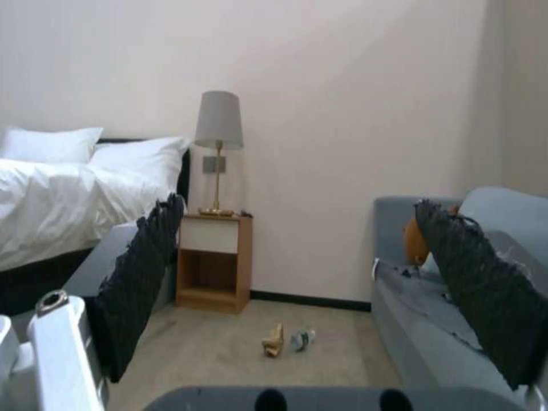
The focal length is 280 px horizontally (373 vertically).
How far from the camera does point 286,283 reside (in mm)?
1960

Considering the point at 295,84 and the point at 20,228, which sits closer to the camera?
the point at 20,228

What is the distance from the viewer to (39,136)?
6.961 ft

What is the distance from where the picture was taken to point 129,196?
4.373ft

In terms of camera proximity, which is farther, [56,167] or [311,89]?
[311,89]

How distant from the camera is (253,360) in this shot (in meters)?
1.19

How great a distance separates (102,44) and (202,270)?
5.292 ft

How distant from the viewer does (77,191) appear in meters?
1.03

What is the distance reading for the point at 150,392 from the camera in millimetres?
943

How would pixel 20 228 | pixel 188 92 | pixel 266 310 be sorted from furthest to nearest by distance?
1. pixel 188 92
2. pixel 266 310
3. pixel 20 228

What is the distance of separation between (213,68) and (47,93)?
4.800ft

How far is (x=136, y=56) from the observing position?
2210 millimetres

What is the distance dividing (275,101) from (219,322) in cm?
119.6

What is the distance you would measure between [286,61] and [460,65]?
1149mm

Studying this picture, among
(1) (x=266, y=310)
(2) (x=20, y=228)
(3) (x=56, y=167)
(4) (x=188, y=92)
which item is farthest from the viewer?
(4) (x=188, y=92)

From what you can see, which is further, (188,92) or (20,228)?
(188,92)

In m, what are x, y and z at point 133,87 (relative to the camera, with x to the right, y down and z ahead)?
(-1.118, -0.705, 2.210)

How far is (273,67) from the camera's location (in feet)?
6.65

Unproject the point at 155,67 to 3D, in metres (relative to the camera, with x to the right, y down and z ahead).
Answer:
(-0.934, -0.817, 2.182)

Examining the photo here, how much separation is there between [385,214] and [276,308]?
2.703 ft

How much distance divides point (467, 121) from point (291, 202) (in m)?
1.21

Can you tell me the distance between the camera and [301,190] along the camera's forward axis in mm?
1977

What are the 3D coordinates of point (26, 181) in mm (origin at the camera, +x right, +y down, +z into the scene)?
(-761, -56, 854)
